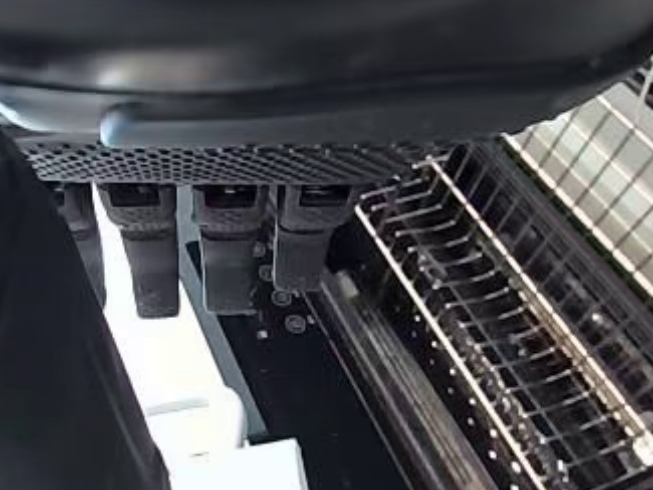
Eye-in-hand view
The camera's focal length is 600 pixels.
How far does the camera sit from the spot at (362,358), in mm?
467

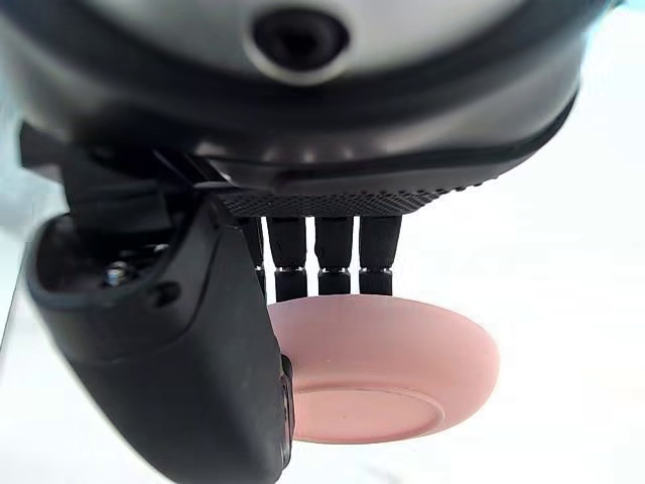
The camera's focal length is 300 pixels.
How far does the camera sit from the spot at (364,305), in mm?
115

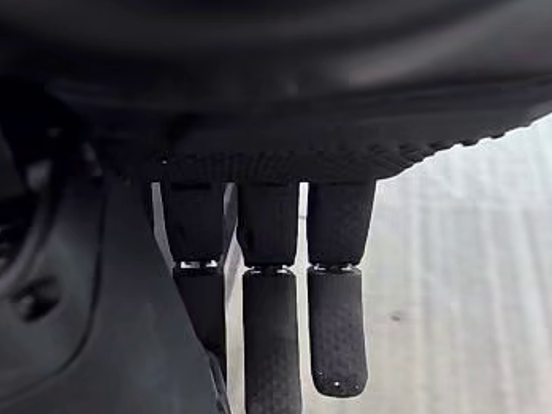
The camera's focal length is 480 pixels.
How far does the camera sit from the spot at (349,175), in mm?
103

